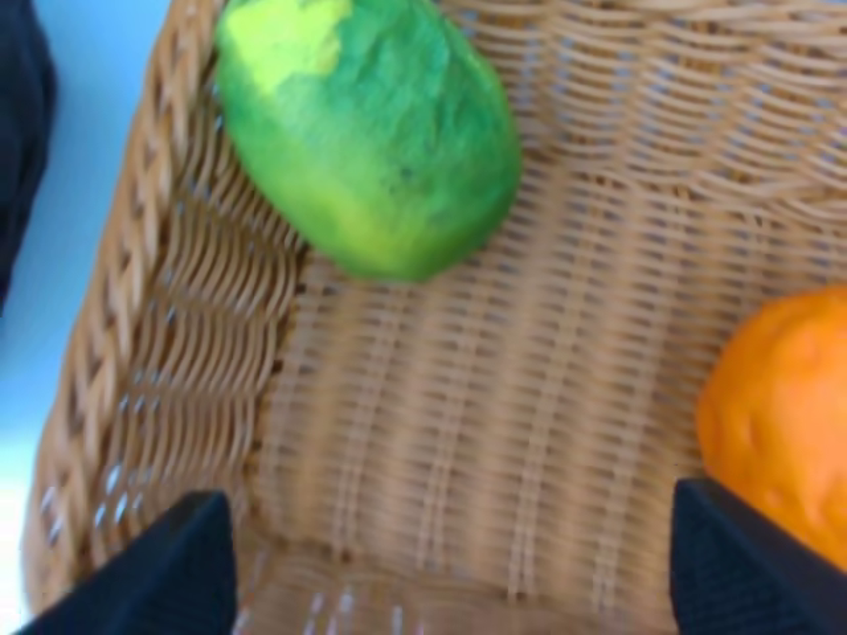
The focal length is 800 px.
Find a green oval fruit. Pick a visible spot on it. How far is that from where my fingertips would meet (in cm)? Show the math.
Where the fingertips would meet: at (442, 520), depth ≈ 12.0 cm
Green oval fruit: at (372, 139), depth ≈ 16.6 cm
Forward = object depth - fingertip depth = 16.6 - 12.0 = 4.6 cm
Right of the fingertips ≈ -1.3 cm
Down from the fingertips ≈ -6.7 cm
Total distance = √(forward² + right² + down²) = √(4.6² + (-1.3)² + (-6.7)²) = 8.2 cm
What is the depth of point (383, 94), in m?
0.17
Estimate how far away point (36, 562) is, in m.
0.17
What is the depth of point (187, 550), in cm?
10.0
